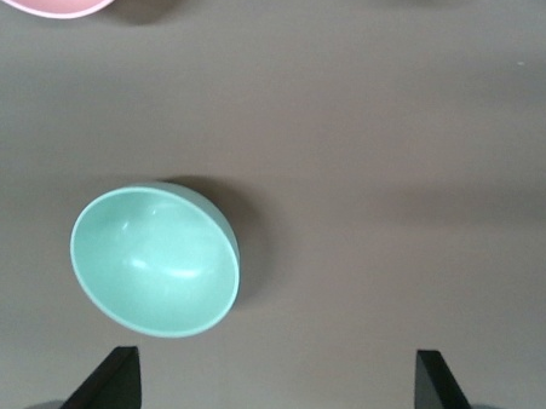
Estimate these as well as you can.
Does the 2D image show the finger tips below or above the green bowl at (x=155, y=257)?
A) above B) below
B) below
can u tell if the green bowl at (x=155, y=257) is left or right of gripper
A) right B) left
B) left
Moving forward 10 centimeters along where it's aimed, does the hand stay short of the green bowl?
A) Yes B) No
A) Yes
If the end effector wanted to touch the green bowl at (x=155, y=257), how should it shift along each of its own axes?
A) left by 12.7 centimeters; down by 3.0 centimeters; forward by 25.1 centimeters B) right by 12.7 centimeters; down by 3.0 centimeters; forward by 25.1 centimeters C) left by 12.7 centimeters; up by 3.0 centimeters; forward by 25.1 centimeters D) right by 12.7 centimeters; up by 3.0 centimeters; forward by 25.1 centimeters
A) left by 12.7 centimeters; down by 3.0 centimeters; forward by 25.1 centimeters
